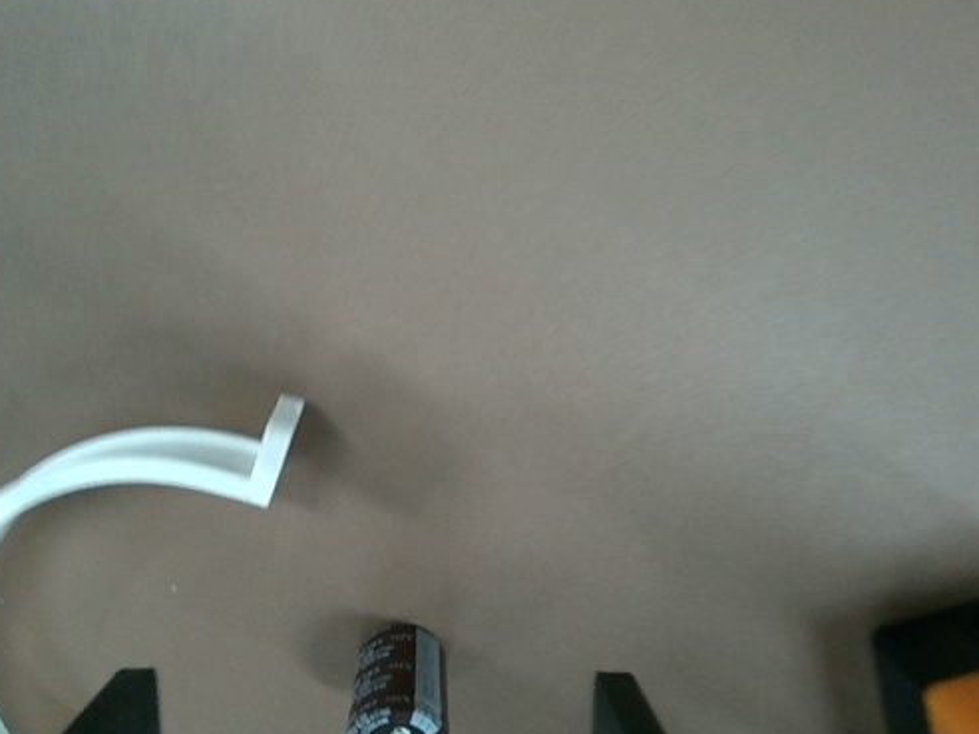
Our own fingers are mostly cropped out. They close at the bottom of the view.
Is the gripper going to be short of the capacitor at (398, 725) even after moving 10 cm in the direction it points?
no
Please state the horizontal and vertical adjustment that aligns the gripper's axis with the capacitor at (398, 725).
0.3 cm to the right, then 2.3 cm down
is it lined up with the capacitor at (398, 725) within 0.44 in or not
no
